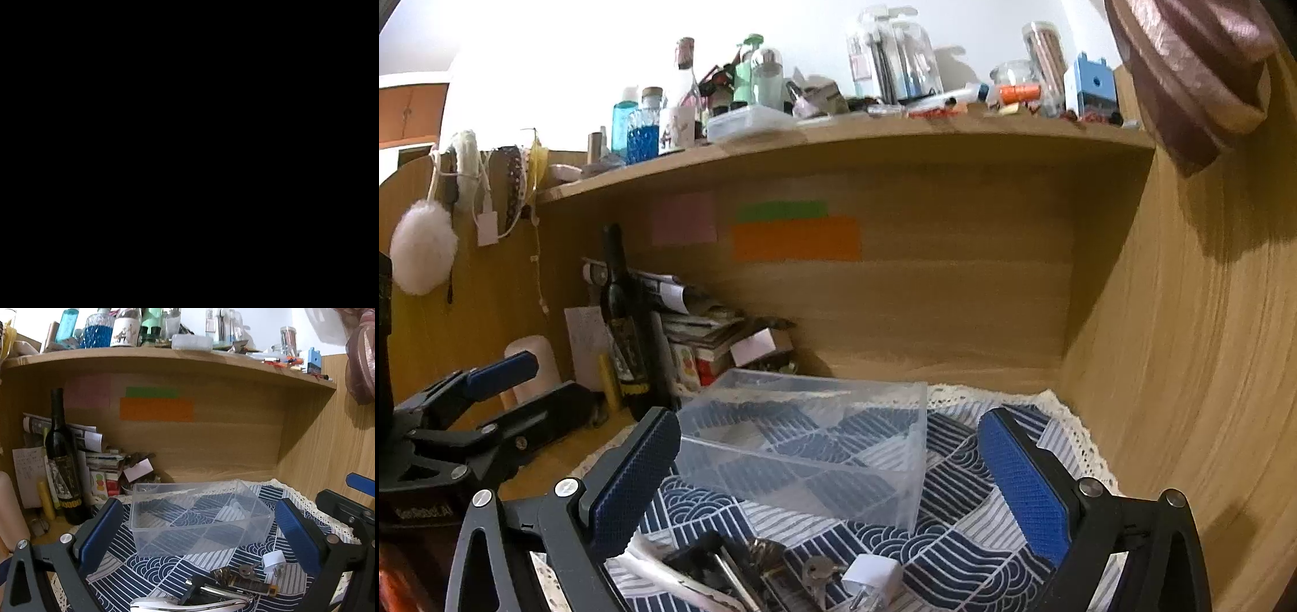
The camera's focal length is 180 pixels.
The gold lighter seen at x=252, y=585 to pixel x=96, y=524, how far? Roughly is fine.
About 26 centimetres apart.
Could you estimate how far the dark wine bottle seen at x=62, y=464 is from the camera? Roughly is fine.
Depth: 29 centimetres.
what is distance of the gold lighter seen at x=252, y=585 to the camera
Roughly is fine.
That's 22 centimetres.
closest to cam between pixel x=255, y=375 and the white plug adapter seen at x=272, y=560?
Going with the white plug adapter seen at x=272, y=560.
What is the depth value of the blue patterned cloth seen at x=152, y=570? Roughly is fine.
Roughly 26 centimetres from the viewpoint.
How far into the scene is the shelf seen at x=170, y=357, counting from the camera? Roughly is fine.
About 25 centimetres.
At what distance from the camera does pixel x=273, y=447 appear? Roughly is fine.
Around 58 centimetres.
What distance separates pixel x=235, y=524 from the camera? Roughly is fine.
29 centimetres from the camera.
